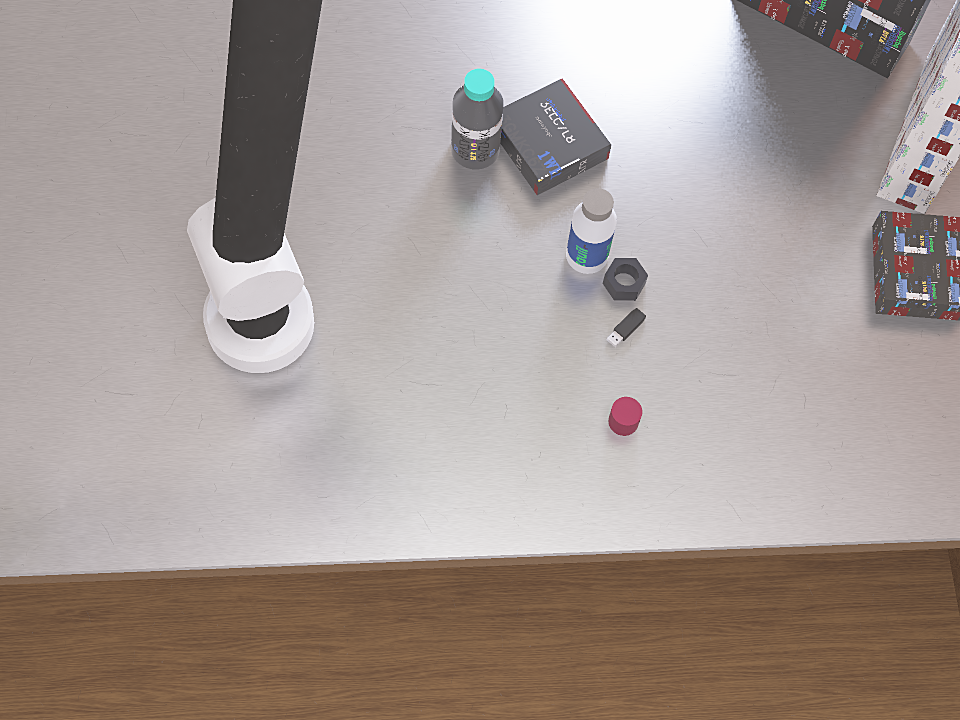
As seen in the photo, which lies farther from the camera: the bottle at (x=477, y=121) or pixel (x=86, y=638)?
Pixel (x=86, y=638).
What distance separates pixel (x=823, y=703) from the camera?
2.32 m.
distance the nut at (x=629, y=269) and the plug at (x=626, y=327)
0.07 m.
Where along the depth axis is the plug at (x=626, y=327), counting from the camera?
1.53 m.
